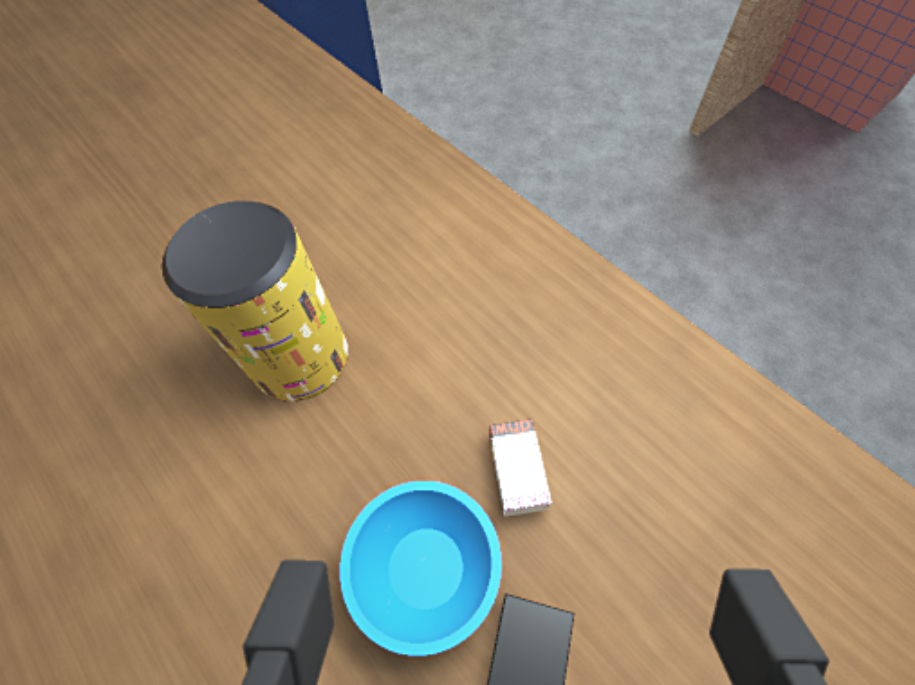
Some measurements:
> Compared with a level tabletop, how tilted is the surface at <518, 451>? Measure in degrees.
0
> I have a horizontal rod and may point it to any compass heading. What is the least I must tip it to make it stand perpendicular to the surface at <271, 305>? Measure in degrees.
0
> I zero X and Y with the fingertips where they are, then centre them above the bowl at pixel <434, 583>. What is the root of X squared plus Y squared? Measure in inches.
1.8
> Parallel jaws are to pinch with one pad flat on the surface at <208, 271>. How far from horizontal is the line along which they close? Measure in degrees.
90
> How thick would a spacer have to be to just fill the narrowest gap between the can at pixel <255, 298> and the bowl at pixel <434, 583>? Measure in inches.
3.5
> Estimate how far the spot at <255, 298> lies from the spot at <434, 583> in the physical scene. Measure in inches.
6.9
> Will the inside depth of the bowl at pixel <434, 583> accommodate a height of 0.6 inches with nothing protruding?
yes
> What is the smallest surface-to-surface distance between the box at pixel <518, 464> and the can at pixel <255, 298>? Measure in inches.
4.2
